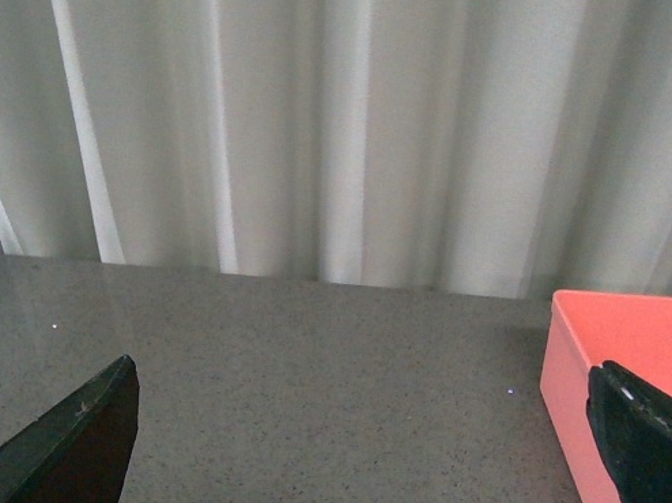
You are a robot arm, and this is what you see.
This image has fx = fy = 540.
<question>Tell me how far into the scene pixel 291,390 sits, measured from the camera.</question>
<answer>51.6 cm</answer>
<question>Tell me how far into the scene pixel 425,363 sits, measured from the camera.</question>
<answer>55.6 cm</answer>
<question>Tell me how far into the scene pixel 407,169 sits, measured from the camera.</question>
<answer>62.5 cm</answer>
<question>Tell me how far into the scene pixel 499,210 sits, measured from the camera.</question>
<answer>62.4 cm</answer>
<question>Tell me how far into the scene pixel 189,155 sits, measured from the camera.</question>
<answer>67.3 cm</answer>
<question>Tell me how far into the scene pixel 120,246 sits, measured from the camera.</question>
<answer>69.8 cm</answer>
